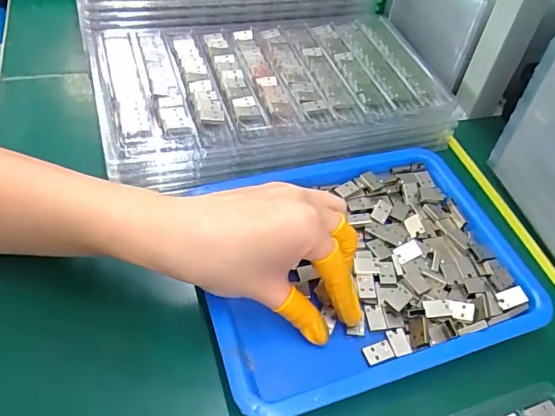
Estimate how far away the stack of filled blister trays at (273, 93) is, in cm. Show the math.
Opposite edges: (98, 119), (455, 100)
Actual size ≈ 32.0 cm
Apparent size = √((455 - 98)² + (119 - 100)²) = 358 px
Focal length ≈ 470 px
Depth = focal length · actual size / apparent size = 470 · 32.0 / 358 = 42.0 cm
